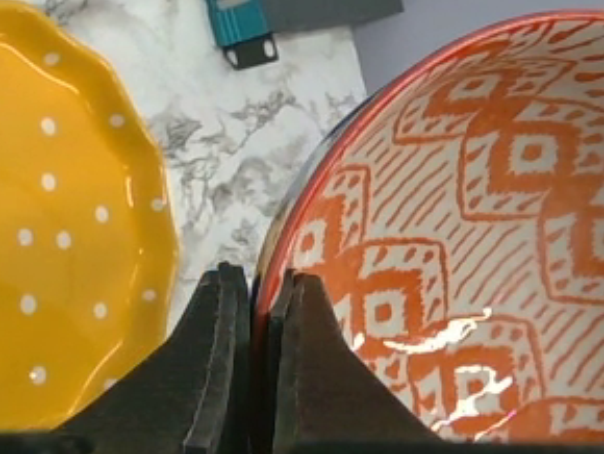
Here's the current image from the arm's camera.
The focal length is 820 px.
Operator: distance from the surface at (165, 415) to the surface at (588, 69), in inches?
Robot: 4.5
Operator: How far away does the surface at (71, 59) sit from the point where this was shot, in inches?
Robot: 14.5
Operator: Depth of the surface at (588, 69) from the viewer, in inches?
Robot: 6.2
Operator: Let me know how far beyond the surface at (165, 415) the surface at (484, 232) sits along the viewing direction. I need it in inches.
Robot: 4.2
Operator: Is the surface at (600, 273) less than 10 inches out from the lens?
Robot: Yes
